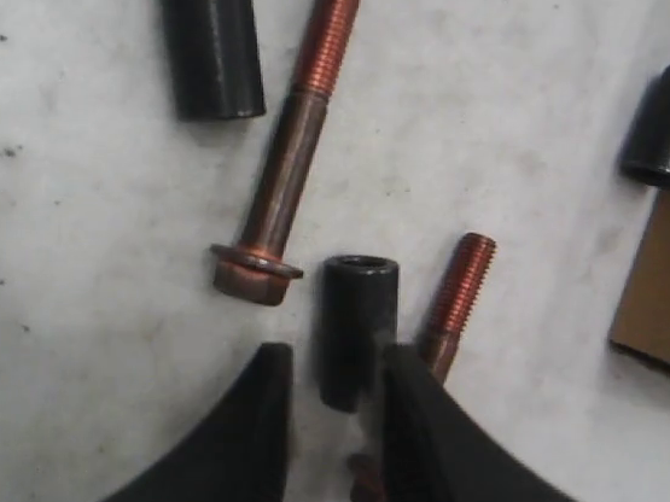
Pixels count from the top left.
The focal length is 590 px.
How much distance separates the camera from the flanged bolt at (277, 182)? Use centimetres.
12.6 cm
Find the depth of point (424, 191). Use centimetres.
15.2 cm
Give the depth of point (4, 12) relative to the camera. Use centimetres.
10.9 cm
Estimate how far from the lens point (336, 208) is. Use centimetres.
14.2 cm
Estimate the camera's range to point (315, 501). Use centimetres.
15.3 cm
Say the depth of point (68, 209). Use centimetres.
11.9 cm
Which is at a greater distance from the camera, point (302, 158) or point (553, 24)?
point (553, 24)
